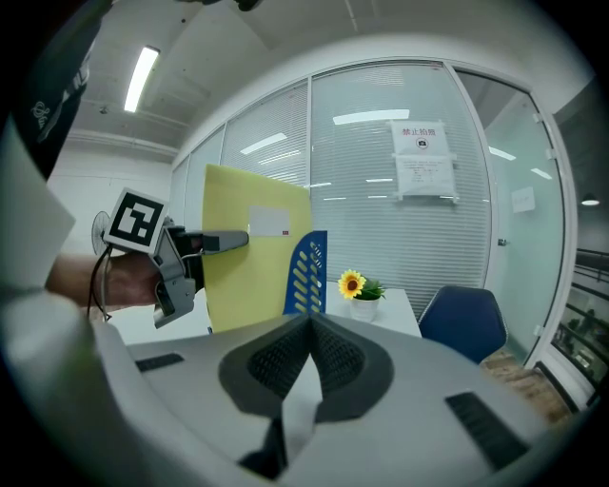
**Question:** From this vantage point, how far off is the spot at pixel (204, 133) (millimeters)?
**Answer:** Around 1565 mm.

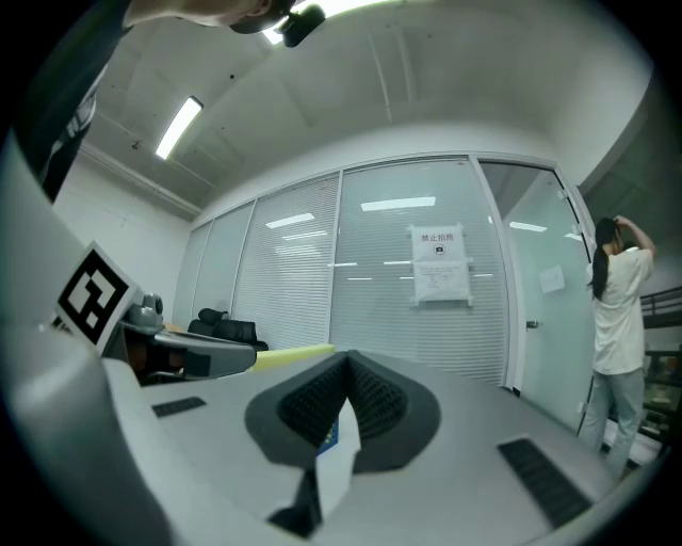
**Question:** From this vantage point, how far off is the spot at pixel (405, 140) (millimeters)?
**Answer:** Around 1198 mm.

